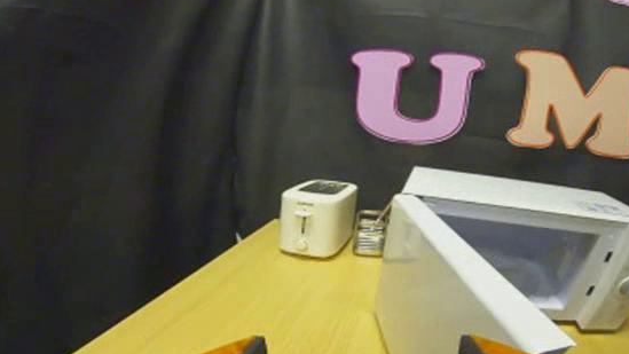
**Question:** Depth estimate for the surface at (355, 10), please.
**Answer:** It's roughly 32.5 inches from the lens.

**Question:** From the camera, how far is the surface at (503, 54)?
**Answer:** That's 28.3 inches.

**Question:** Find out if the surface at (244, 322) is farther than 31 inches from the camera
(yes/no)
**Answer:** No.

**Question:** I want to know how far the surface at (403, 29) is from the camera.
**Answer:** Looks like 31.3 inches.

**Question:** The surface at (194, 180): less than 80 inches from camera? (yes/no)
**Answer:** Yes.

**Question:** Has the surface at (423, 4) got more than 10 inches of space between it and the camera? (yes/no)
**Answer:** Yes.

